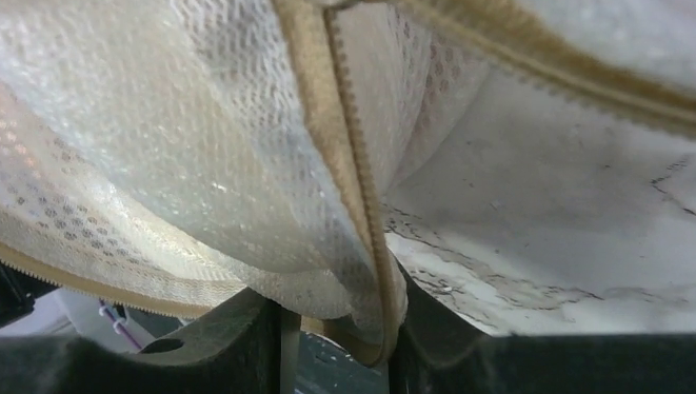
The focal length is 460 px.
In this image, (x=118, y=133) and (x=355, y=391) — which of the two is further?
(x=355, y=391)

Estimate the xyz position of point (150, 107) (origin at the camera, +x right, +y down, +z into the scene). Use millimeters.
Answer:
(-33, -15, 77)

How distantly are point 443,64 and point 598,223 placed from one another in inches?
2.46

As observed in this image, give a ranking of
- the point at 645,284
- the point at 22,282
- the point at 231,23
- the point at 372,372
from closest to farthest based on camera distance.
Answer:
1. the point at 231,23
2. the point at 645,284
3. the point at 372,372
4. the point at 22,282

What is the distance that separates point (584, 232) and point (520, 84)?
46 mm

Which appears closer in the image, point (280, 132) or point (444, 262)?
point (280, 132)

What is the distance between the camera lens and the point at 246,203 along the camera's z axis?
0.274ft

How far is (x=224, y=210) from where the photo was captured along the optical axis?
0.085 metres

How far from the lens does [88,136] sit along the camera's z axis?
0.080 metres

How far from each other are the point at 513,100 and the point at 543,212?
0.114 ft

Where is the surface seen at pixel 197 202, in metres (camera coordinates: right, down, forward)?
(-0.028, 0.001, 0.085)

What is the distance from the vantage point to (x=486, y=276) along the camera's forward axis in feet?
0.522

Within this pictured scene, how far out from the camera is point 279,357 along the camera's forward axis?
0.348ft

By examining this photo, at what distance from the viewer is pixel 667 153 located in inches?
4.25

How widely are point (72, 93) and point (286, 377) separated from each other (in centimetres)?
8.0

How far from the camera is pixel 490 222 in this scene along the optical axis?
5.88 inches

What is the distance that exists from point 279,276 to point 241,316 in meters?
0.011

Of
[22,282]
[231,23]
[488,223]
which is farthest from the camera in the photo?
[22,282]

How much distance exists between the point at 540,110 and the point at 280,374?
97 mm

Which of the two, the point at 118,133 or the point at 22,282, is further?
the point at 22,282

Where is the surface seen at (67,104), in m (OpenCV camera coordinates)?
(-0.047, -0.016, 0.077)

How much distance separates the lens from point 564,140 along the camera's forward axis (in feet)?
0.405

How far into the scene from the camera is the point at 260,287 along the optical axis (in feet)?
0.320
